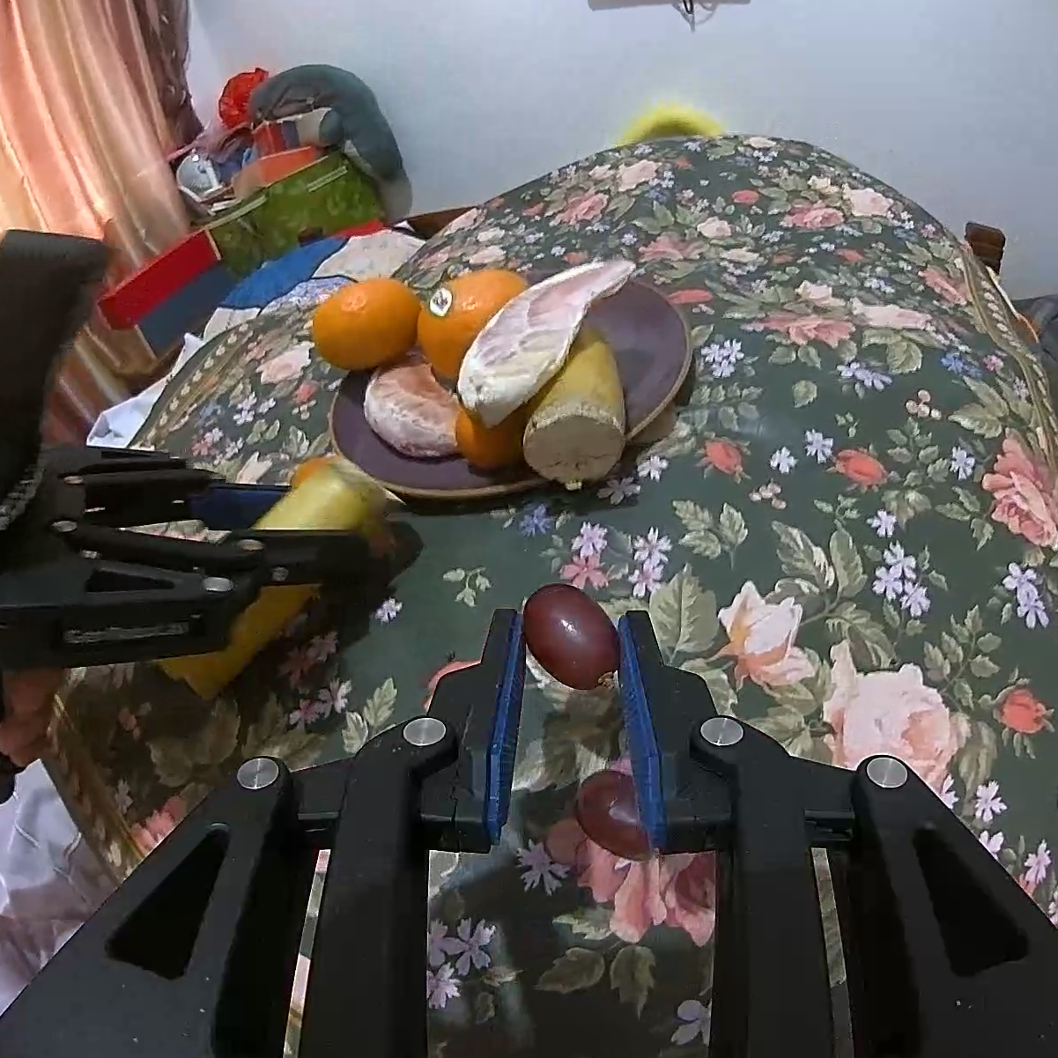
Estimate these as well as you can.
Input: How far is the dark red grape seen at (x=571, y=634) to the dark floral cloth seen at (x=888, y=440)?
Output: 188 millimetres
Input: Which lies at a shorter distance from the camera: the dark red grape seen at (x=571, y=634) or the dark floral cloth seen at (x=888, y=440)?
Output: the dark red grape
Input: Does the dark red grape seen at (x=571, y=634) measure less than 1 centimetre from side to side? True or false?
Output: false
